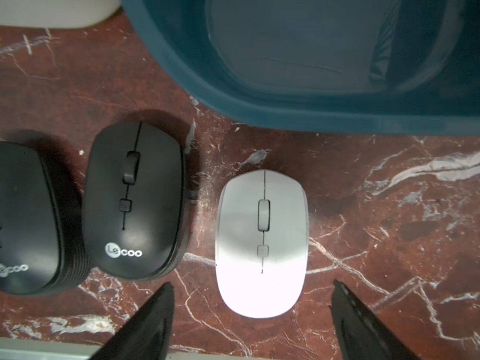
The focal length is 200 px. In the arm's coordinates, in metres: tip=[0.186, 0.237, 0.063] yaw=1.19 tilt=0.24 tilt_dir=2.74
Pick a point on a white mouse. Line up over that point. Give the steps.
White mouse: pixel (262, 243)
Going straight down, the gripper lands at: (254, 260)
Gap right in the picture ~ 0.005 m
Gap up in the picture ~ 0.009 m
Picture right, in the arm's axes = (cos(yaw), sin(yaw)) = (cos(1.19), sin(1.19)) = (0.372, 0.928)
Picture up, in the arm's axes = (-sin(yaw), cos(yaw)) = (-0.928, 0.372)
Move = gap right * picture right + gap up * picture up = 0.005 * (0.372, 0.928) + 0.009 * (-0.928, 0.372) = (-0.006, 0.008) m
New position = tip + move = (0.186, 0.237) + (-0.006, 0.008) = (0.180, 0.245) m
Length of the move = sqrt((-0.006)**2 + 0.008**2) = 0.010 m
Already lined up (within 0.02 m)? 0.010 < 0.02, so yes
